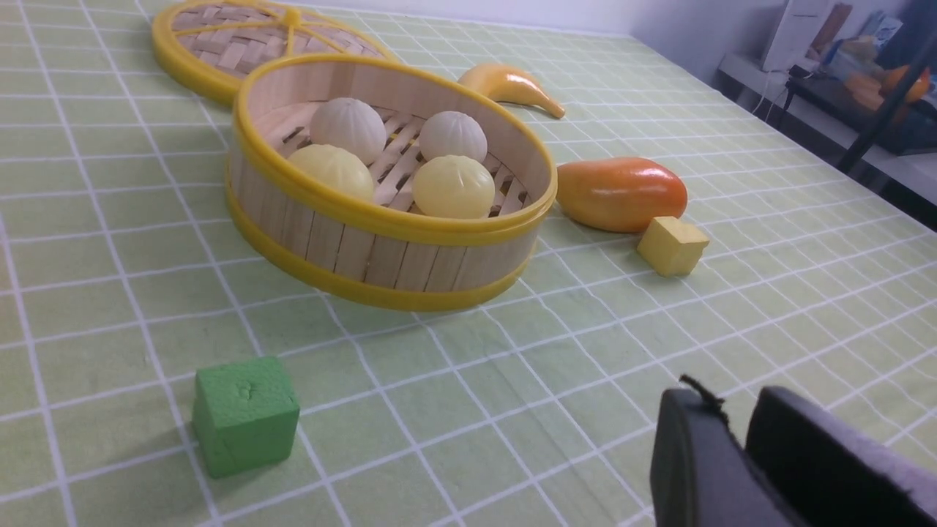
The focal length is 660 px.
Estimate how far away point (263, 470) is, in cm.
29.4
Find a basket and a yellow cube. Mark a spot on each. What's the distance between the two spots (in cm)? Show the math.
Basket: at (395, 258), depth ≈ 38.2 cm
Yellow cube: at (671, 246), depth ≈ 52.1 cm
Gap in the image plane ≈ 20.1 cm
Depth gap = 52.1 - 38.2 = 13.9 cm
Total distance = √(gap in the image plane² + depth gap²) = √(20.1² + 13.9²) = 24.4 cm
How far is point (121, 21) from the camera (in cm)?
58.4
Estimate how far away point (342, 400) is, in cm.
33.6
